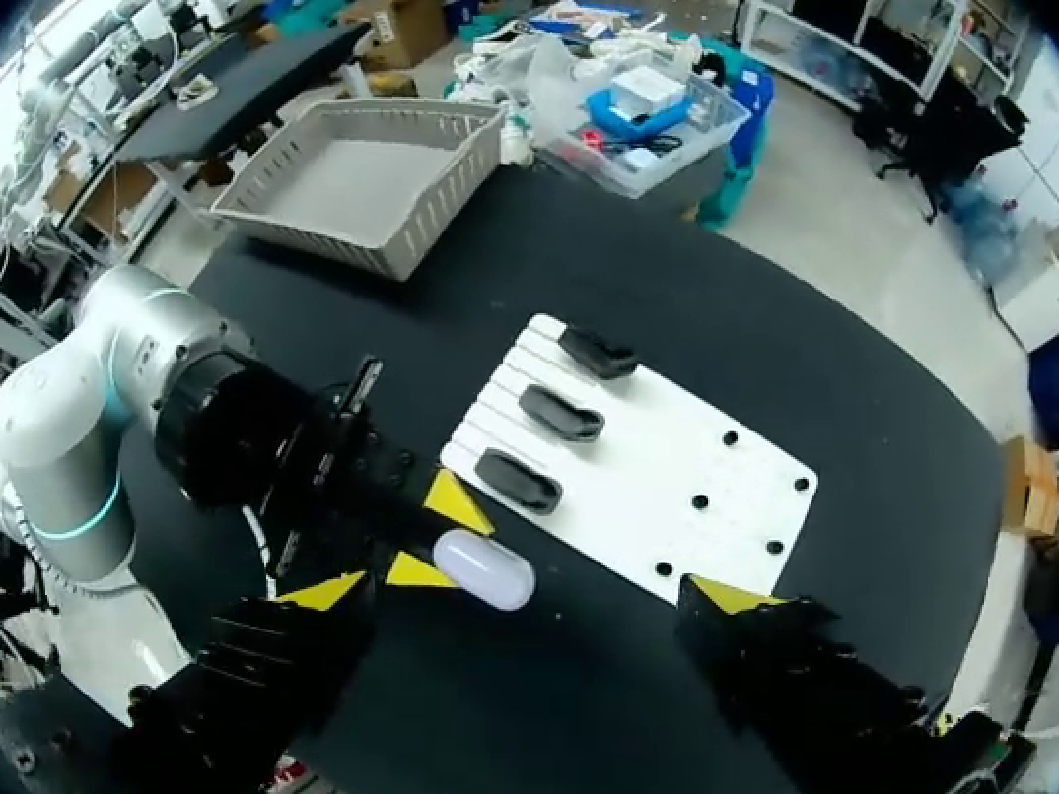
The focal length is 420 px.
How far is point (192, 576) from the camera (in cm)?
33.4
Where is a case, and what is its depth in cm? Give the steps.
Pixel: (484, 568)
Opposite edges: (436, 540), (532, 596)
Size in pixels = √((532 − 436)² + (596 − 540)²) = 111 px
Real size ≈ 5.0 cm
Depth = focal length × real size ÷ size in pixels = 420 × 5.0 ÷ 111 = 18.9 cm
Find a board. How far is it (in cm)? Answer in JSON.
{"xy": [677, 475], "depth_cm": 32.0}
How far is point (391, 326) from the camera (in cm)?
38.7
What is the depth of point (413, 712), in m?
0.29
